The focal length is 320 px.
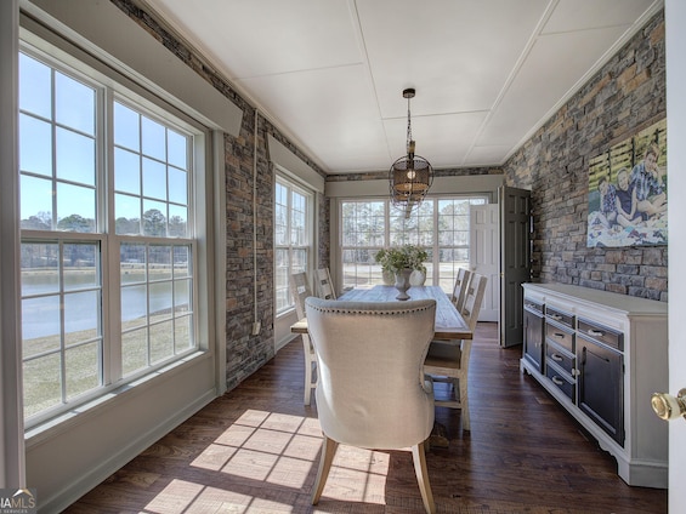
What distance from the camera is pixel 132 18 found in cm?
184

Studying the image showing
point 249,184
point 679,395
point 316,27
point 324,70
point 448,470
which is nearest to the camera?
point 679,395

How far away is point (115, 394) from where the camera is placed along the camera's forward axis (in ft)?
6.00

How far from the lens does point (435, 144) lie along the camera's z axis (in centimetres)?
437

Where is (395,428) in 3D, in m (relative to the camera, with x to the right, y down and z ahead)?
(0.23, 0.76, 1.39)

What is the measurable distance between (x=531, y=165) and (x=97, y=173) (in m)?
4.50

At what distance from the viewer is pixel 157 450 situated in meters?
1.97

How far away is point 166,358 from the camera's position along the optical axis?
2.30 meters

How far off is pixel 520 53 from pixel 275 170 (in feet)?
8.50

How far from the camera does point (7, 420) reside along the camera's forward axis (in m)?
0.66

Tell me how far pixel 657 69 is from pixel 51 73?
3.44m

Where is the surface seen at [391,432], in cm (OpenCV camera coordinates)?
(22, 77, 139)

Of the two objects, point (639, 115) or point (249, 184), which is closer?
point (639, 115)

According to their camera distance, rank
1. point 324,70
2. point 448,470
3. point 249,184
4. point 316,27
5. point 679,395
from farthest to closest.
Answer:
point 249,184 → point 324,70 → point 316,27 → point 448,470 → point 679,395

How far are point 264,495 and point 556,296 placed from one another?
7.78ft

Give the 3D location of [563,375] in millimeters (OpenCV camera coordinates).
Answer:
(1632, 872, 2304)

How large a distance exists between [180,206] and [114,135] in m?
0.66

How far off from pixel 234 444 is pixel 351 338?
4.43 feet

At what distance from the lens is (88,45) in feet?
5.28

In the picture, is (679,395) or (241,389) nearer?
(679,395)

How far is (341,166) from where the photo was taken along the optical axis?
550 cm

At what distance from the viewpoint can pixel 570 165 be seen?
10.1 ft

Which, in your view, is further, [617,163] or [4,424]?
[617,163]
